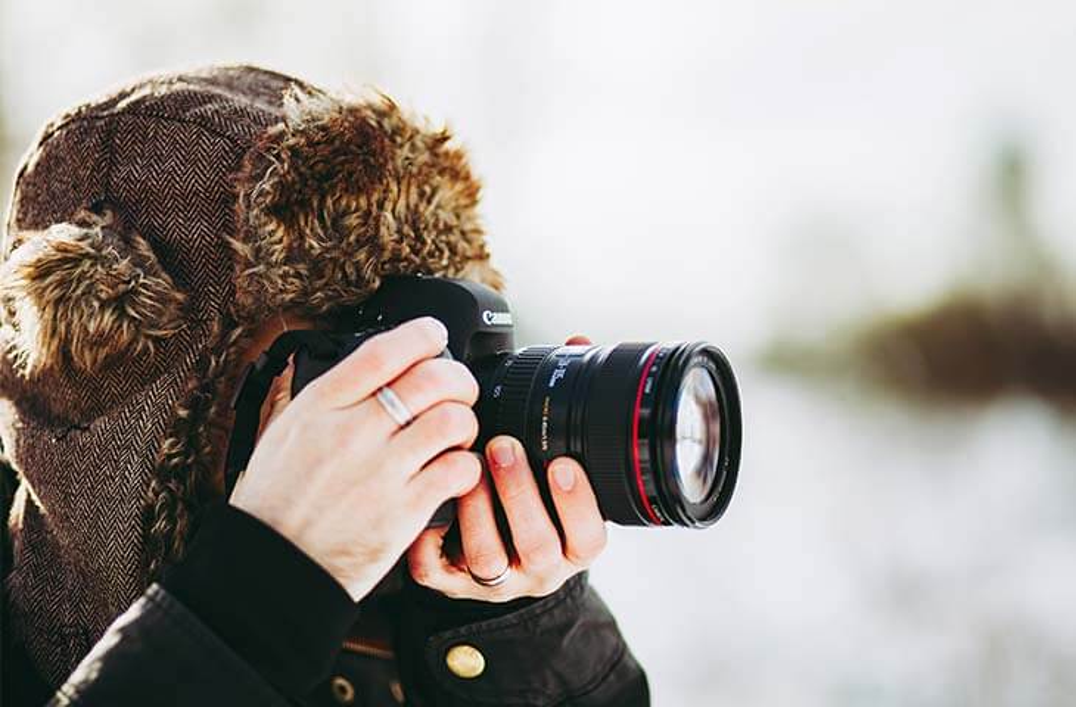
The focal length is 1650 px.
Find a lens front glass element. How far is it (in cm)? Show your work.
Pixel: (697, 433)
Opposite edges: (696, 503), (699, 366)
Size in pixels = √((699 - 696)² + (503 - 366)²) = 137 px
Real size ≈ 6.1 cm
Distance = focal length × real size / size in pixels = 1650 × 6.1 / 137 = 73.5 cm
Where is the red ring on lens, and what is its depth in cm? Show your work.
Pixel: (636, 438)
Opposite edges: (655, 346), (656, 525)
Size in pixels = √((656 - 655)² + (525 - 346)²) = 179 px
Real size ≈ 7.5 cm
Distance = focal length × real size / size in pixels = 1650 × 7.5 / 179 = 69.1 cm
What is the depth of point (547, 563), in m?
0.734
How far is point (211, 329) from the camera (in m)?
0.726
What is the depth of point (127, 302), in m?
0.711
